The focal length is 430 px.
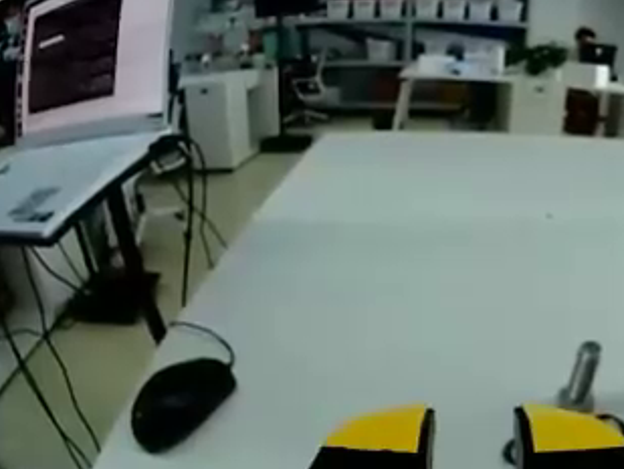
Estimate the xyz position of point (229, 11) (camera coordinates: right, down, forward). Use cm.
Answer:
(-118.5, -257.7, 463.4)

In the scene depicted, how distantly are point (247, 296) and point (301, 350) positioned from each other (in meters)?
0.127

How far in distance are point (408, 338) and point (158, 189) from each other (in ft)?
10.493

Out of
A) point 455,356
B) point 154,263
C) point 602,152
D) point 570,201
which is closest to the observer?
point 455,356

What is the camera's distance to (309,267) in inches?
21.98

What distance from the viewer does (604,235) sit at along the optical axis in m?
0.529

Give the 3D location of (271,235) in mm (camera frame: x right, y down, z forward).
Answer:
(-62, 2, 656)

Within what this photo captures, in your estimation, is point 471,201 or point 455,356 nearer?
point 455,356

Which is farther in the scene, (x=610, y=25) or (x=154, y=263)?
(x=610, y=25)

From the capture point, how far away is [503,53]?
9.586 ft

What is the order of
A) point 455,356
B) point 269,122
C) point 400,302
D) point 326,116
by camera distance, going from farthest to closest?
point 326,116 > point 269,122 > point 400,302 > point 455,356

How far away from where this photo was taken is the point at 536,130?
2.647 m

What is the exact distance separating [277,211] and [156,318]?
0.349 m

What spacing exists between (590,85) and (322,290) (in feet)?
9.789

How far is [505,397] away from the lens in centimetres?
31.7

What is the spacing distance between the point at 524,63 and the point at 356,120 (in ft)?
6.132

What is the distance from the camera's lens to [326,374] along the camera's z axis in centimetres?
38.2

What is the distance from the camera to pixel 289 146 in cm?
384.4

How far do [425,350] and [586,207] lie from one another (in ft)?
1.515

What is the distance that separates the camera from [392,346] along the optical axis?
0.402 m

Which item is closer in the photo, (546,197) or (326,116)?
(546,197)

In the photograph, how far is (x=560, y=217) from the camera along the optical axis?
0.601 metres

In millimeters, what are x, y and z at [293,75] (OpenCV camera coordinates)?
(-253, -1549, 4105)
